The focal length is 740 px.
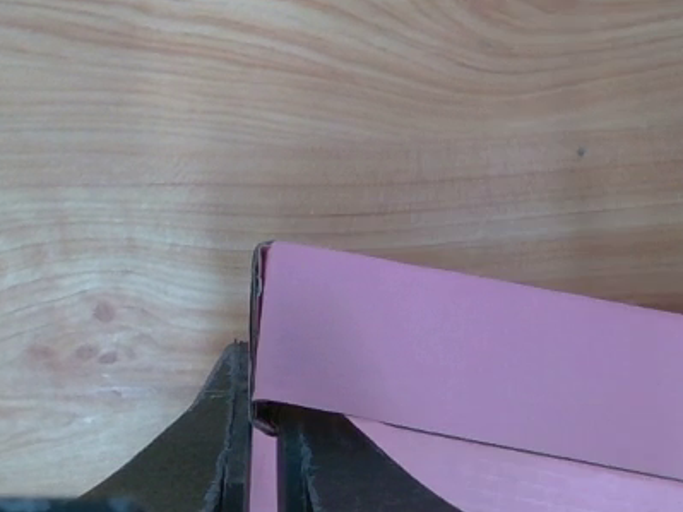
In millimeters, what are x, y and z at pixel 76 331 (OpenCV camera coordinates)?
(-65, 18, 175)

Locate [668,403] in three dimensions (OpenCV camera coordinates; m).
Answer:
(0.044, 0.020, 0.104)

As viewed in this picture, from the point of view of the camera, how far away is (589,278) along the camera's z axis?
0.620ft

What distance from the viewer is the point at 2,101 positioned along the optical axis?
172mm

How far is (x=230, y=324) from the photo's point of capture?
0.180 meters

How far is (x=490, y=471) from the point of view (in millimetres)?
185

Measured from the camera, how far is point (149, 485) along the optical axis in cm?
7.8

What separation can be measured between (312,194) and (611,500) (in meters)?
0.106

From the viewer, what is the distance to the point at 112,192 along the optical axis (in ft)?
0.575

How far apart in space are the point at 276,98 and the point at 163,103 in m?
0.027

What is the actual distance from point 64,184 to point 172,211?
1.06 inches

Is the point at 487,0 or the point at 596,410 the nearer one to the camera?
the point at 596,410

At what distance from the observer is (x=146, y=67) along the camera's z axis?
17.5 cm

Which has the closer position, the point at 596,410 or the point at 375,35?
the point at 596,410

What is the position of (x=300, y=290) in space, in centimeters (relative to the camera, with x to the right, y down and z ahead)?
(-0.6, 0.5, 10.3)

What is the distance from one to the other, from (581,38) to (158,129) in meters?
0.105

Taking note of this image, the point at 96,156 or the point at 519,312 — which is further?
the point at 96,156

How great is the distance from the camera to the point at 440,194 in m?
0.184

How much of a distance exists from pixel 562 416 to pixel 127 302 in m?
0.111

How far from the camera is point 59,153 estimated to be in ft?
0.570

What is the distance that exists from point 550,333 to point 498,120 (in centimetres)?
9.2
